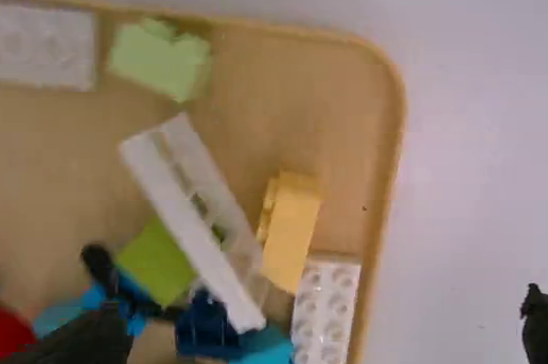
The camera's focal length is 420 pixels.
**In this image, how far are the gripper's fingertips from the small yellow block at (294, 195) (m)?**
0.09 meters

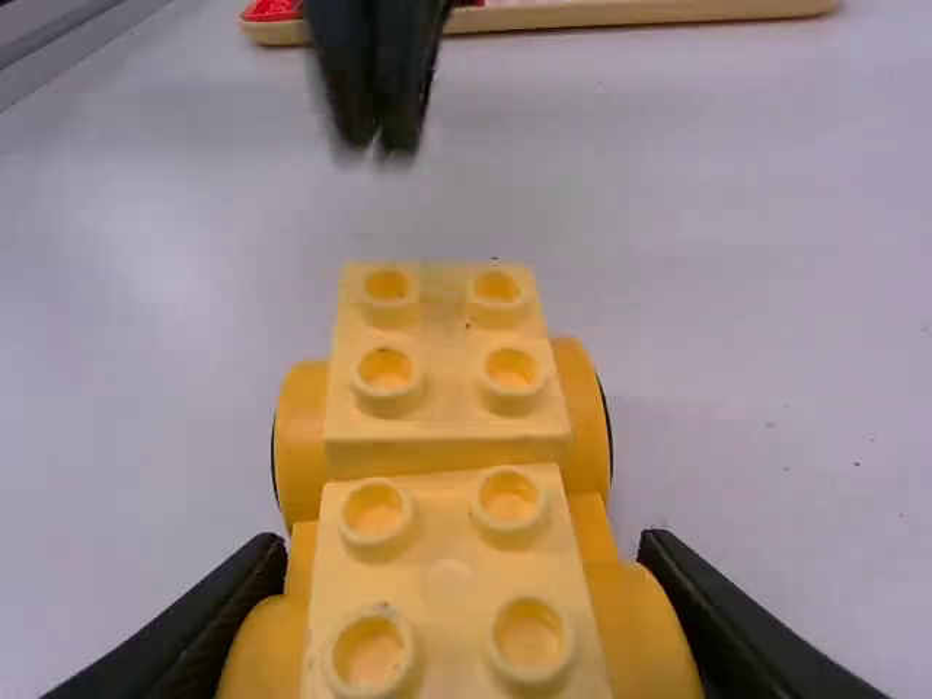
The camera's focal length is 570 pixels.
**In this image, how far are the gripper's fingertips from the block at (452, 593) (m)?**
0.03 meters

